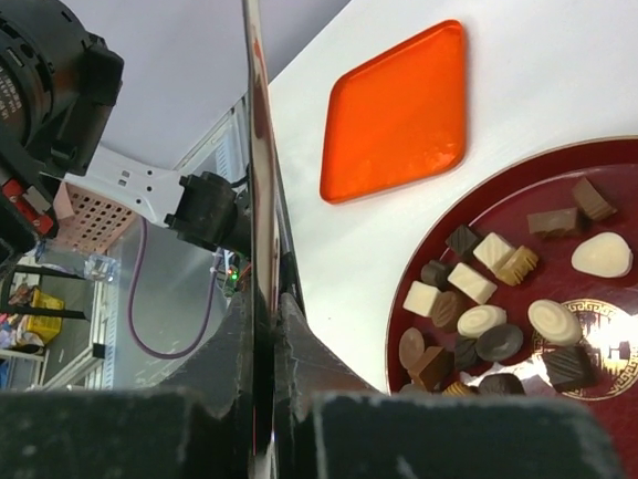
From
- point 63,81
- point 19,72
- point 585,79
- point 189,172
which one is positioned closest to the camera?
point 19,72

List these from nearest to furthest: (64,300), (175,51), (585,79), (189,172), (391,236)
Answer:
1. (585,79)
2. (391,236)
3. (175,51)
4. (189,172)
5. (64,300)

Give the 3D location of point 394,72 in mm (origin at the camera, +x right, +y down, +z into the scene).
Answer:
(87, -198, 580)

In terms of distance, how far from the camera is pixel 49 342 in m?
3.286

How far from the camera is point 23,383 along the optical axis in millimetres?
3222

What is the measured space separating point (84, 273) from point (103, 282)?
4.6 centimetres

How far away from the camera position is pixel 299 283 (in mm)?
580

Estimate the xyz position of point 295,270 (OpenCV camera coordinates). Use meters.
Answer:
(-0.030, 0.038, 0.592)

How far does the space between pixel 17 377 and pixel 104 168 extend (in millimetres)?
3533

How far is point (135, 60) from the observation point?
74.1 centimetres

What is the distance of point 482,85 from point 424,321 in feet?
0.789

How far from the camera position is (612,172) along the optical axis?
0.376 metres

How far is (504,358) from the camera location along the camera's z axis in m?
0.370

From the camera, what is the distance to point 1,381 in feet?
10.619

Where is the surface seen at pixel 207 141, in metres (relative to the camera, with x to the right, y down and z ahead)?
(-0.209, -0.183, 0.876)

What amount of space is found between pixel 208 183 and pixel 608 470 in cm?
54.6

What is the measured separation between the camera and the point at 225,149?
81.5cm

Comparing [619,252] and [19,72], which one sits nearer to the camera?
[19,72]

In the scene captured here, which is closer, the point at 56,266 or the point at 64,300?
the point at 56,266

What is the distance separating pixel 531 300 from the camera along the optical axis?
1.261 feet

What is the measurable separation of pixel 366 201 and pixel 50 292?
366.0 cm

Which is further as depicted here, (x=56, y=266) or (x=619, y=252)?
(x=56, y=266)

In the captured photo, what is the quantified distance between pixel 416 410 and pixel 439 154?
48.2cm
